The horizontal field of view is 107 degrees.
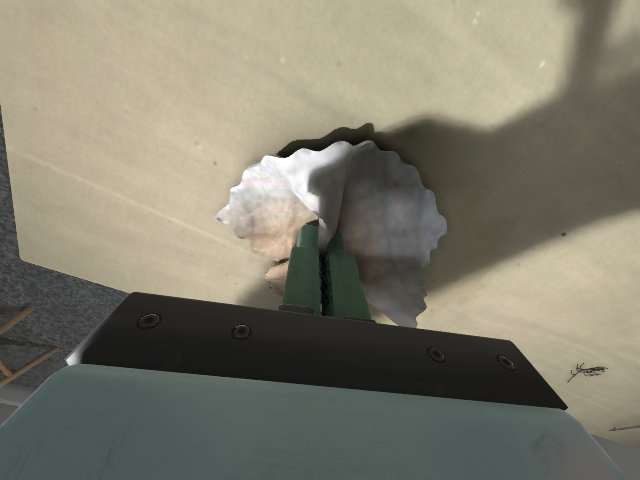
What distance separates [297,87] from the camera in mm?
116

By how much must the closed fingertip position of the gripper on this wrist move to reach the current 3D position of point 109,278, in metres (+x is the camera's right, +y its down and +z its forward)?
(-0.151, 0.028, 0.017)

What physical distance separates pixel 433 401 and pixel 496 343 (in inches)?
1.37

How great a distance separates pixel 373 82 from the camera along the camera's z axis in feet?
0.378

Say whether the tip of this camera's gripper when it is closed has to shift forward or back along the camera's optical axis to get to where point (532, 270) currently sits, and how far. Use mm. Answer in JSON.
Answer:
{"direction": "forward", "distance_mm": 21}

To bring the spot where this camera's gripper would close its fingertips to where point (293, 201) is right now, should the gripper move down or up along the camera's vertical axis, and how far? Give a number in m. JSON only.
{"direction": "up", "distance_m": 0.023}

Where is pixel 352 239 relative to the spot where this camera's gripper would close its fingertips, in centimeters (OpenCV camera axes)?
(2.2, -0.1, 0.2)

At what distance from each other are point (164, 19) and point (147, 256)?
0.434 ft

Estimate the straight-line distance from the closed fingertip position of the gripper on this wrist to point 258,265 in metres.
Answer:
0.048

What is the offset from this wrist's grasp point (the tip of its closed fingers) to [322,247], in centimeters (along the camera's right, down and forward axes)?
(0.2, 0.4, -2.9)

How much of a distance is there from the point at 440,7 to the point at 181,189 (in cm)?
15.7

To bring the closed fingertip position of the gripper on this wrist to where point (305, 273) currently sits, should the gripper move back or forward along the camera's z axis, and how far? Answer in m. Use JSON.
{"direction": "back", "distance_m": 0.051}

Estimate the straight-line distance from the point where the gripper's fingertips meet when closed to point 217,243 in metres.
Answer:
0.068

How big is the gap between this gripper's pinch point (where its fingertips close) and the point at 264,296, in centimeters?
6.6

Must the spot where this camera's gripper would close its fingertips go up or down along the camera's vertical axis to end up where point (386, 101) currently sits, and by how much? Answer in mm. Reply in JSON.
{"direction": "up", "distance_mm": 70}

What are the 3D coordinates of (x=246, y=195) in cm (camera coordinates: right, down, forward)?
(-4.3, -2.6, 13.9)

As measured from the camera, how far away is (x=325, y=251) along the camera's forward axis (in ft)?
0.409

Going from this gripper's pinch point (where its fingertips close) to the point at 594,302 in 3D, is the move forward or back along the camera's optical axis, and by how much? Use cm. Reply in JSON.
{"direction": "forward", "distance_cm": 3.8}

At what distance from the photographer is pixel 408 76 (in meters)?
0.114

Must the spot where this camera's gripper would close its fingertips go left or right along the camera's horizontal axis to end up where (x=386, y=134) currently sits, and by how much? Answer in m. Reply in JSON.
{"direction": "right", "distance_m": 0.037}
